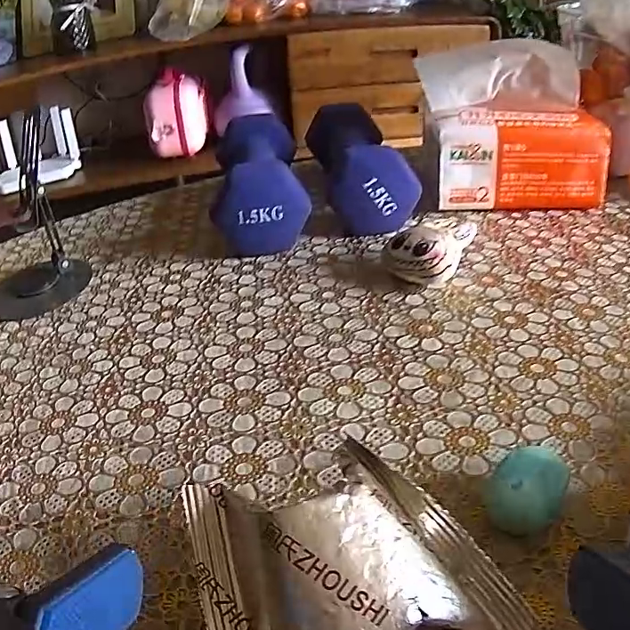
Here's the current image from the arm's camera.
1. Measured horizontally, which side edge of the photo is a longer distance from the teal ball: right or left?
left
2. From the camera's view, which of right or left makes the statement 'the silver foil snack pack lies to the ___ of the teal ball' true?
left
